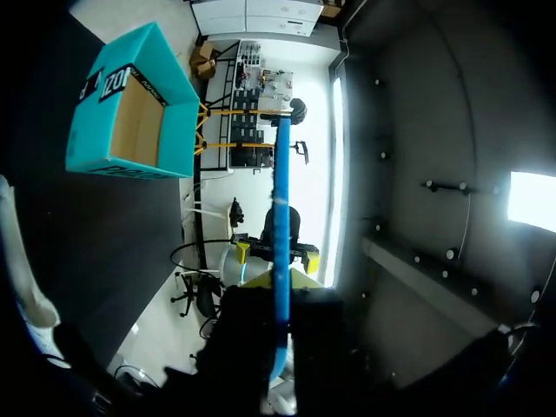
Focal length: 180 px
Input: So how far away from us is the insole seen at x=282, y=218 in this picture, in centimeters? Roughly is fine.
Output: Estimated at 8 centimeters.
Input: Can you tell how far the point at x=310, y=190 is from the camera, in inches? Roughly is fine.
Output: Maybe 125 inches.
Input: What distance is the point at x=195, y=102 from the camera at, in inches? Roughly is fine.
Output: 21 inches, roughly.
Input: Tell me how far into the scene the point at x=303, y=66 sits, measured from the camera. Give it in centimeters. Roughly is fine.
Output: It's 283 centimeters away.
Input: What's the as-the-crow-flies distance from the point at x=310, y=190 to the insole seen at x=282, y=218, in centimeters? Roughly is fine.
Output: I'd say 314 centimeters.
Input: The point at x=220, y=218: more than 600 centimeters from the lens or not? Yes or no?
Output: no
